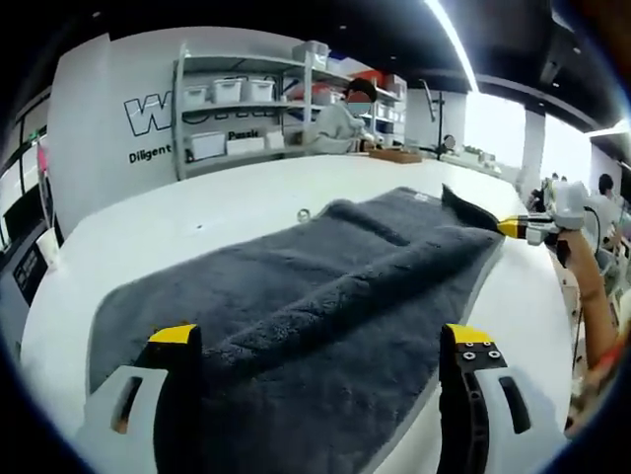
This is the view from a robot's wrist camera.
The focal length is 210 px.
Pixel 385,172 sits 79.4cm from the camera.
The estimated depth of pixel 405,356 from the camera is 13.1cm.
When pixel 417,186 and pixel 355,303 are compared by camera distance, the farther is pixel 417,186.
Measured from the camera, pixel 386,112 is 339.4cm away.
From the viewpoint of this photo, pixel 411,207 is 41.3cm away.
The distance between the lens and pixel 267,109 is 246.5cm.
